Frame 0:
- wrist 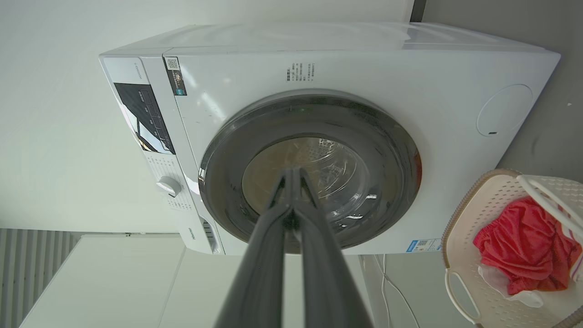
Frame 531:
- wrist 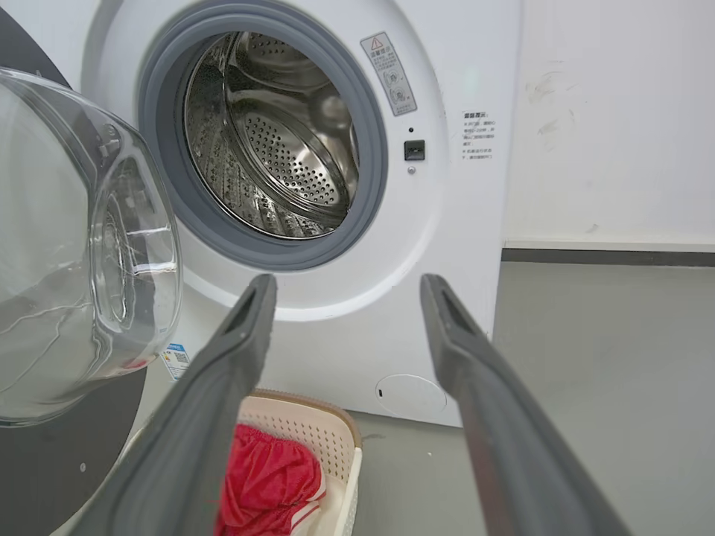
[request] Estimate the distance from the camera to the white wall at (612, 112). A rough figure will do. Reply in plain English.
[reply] That's 0.84 meters.
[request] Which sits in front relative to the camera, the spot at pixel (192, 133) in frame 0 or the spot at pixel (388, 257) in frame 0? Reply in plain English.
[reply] Closer: the spot at pixel (192, 133) in frame 0
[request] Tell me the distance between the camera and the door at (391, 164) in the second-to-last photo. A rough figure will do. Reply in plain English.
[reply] Close to 0.46 meters.
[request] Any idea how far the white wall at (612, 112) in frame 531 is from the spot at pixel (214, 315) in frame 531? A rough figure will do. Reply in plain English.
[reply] About 0.95 meters apart.
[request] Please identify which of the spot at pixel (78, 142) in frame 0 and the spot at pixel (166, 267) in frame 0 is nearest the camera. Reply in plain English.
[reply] The spot at pixel (78, 142) in frame 0, I think.
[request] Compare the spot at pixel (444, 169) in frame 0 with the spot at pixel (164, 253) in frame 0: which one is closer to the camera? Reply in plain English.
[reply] the spot at pixel (444, 169) in frame 0
